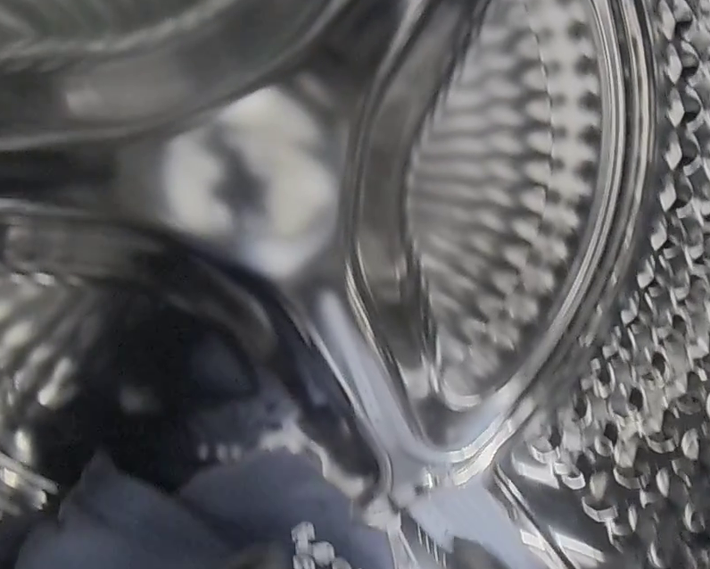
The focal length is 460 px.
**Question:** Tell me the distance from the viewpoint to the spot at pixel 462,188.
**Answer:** 25.8 centimeters.

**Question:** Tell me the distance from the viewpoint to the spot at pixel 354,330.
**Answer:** 25.4 centimeters.

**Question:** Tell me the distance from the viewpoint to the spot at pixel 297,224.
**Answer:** 22.3 centimeters.

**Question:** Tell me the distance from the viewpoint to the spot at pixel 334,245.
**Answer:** 23.2 centimeters.

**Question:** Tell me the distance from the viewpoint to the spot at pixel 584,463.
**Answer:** 26.5 centimeters.

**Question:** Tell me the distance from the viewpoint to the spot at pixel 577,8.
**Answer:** 24.5 centimeters.

